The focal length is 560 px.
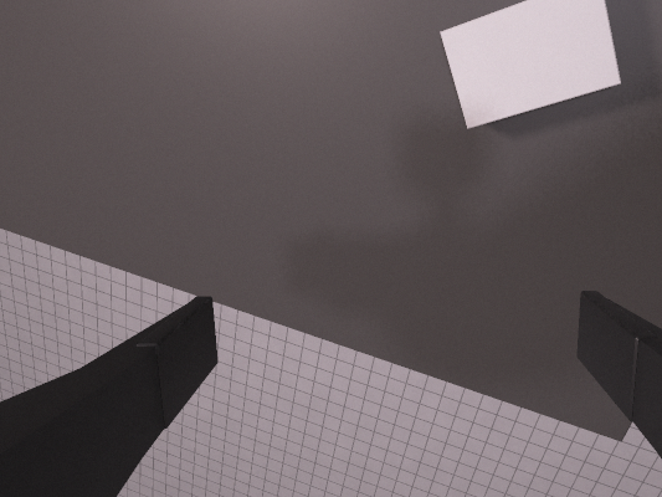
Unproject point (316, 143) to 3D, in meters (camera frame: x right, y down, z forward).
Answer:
(-0.012, -0.091, 0.487)

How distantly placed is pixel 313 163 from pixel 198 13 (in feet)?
0.503

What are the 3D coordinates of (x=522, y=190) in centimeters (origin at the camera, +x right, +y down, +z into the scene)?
(15.5, -4.7, 43.7)

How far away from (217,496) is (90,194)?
4.819 ft

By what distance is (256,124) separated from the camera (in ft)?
1.644

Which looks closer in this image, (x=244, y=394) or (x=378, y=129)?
(x=378, y=129)

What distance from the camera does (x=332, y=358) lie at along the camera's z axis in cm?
142.9

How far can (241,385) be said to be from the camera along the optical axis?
157.7 centimetres

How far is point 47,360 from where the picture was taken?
181.9cm

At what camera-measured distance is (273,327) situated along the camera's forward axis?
1457 mm

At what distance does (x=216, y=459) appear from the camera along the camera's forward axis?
1.733 metres

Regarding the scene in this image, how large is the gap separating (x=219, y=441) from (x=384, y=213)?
140.4 cm

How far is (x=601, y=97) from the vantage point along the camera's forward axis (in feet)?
1.280

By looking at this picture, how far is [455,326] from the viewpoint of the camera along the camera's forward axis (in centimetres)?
50.6

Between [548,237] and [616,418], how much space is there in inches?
7.42
